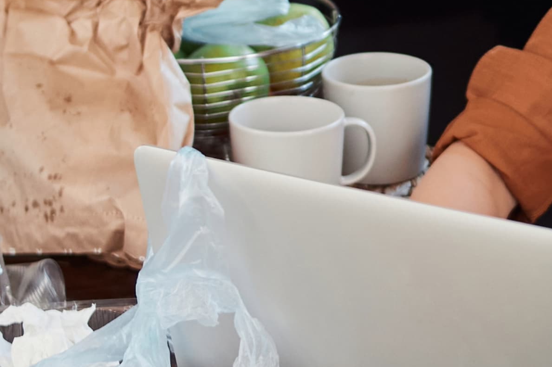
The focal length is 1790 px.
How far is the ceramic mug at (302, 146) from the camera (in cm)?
136.0
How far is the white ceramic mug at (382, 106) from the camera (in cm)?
147.3
